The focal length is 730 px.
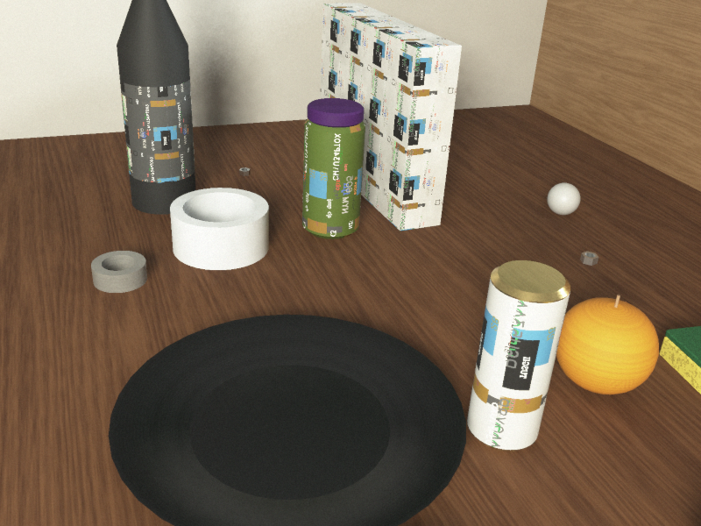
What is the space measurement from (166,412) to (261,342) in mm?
110

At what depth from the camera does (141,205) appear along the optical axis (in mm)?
859

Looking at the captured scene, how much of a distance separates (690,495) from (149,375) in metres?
0.401

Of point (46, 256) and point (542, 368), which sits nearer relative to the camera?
point (542, 368)

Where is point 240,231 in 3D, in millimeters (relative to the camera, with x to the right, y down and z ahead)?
(-110, -32, 737)

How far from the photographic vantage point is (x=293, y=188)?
949 mm

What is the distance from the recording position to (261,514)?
46.0 cm

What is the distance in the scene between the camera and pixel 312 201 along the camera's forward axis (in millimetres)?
805

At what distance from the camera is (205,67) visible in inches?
43.60

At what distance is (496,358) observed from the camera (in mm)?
502

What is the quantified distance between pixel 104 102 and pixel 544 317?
2.686ft

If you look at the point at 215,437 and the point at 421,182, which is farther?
the point at 421,182

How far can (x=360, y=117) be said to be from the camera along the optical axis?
0.771 meters

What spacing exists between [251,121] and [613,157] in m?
0.565

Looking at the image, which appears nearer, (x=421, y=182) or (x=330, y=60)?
(x=421, y=182)

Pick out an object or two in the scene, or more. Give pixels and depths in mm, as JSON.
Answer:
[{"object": "nut", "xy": [589, 258], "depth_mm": 797}, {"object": "plate", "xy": [287, 426], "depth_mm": 541}, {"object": "jar", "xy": [333, 167], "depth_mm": 778}]

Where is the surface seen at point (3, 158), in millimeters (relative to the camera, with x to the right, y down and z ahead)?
(-466, -141, 988)

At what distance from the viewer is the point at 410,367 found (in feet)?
1.950
